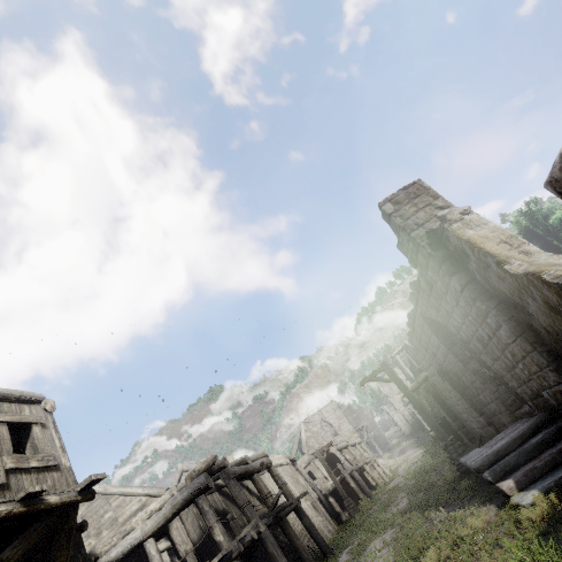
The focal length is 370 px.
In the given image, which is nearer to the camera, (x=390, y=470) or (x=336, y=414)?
(x=390, y=470)

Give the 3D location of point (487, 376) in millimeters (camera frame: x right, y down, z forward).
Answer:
(7035, 3266, 12915)

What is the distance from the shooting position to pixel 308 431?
38.5 meters

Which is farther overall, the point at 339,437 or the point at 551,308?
the point at 339,437

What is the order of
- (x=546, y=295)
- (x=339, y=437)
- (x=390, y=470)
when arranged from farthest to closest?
(x=339, y=437)
(x=390, y=470)
(x=546, y=295)

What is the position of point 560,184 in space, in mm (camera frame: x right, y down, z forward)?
(3135, -1085, 4313)

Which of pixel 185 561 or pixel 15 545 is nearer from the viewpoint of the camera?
pixel 15 545

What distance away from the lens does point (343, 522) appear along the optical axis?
2712 centimetres

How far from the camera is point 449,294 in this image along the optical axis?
9.46 metres

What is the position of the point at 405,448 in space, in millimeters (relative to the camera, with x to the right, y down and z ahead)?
(19080, 25996, 57802)

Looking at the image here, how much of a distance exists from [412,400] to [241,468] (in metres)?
7.61

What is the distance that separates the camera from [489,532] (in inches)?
306

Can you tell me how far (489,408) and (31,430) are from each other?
1508cm

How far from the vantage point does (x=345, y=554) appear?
44.7ft

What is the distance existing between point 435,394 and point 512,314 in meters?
14.1

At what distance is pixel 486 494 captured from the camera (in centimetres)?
986

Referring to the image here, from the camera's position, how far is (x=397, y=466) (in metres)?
46.8

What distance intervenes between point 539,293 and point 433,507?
27.3 feet

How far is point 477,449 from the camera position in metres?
11.9

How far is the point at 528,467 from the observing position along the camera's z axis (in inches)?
329

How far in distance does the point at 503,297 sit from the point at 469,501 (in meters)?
5.76

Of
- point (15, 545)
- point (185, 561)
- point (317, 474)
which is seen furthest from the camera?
point (317, 474)

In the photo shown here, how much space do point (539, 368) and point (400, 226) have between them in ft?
14.0
